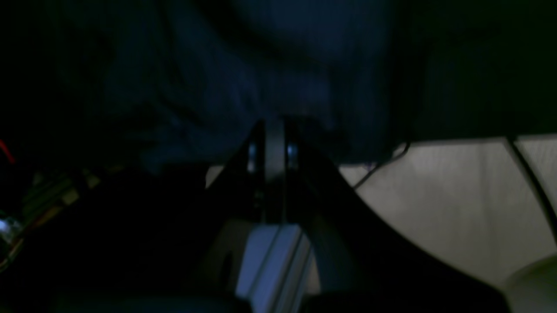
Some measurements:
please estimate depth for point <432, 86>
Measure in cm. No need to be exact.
12 cm

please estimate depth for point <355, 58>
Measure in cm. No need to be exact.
12 cm

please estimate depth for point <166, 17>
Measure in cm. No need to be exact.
14 cm

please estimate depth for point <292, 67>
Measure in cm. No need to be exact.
14 cm

